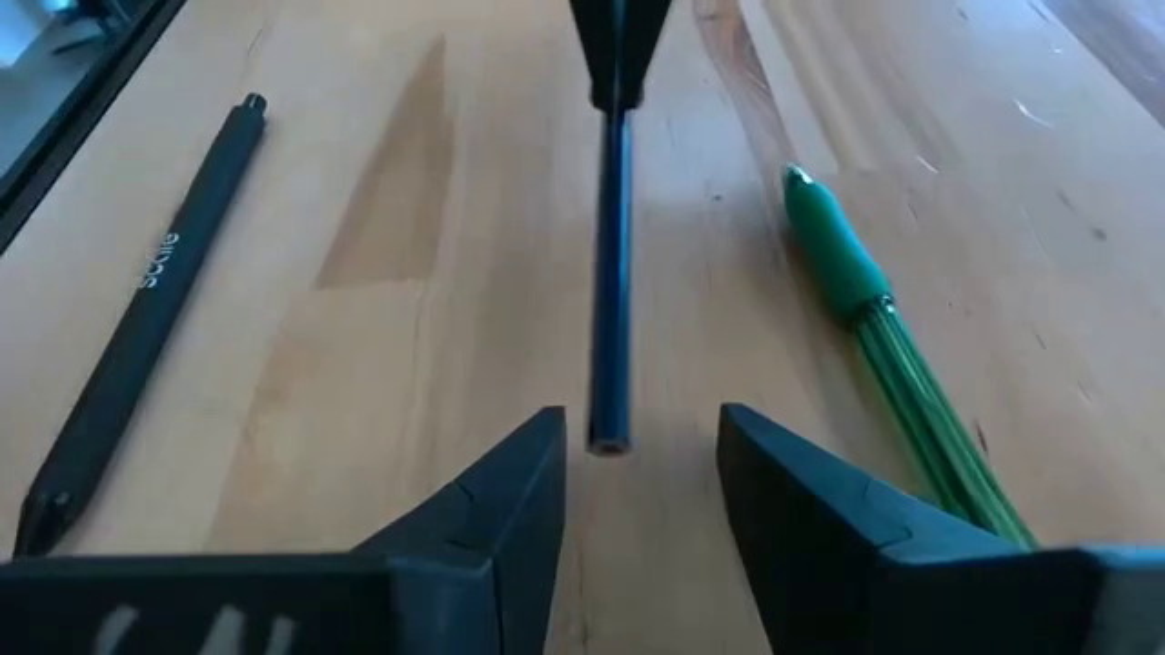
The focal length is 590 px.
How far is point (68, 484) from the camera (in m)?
0.118
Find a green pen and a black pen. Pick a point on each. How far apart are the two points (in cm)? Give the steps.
Green pen: at (847, 272), depth ≈ 12.1 cm
Black pen: at (79, 457), depth ≈ 12.2 cm
Difference in the image plane ≈ 16.4 cm
Depth difference = 12.2 − 12.1 = 0.1 cm
Total distance = √(difference in the image plane² + depth difference²) = √(16.4² + 0.1²) = 16.4 cm
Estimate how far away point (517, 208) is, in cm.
15.6
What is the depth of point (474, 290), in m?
0.142
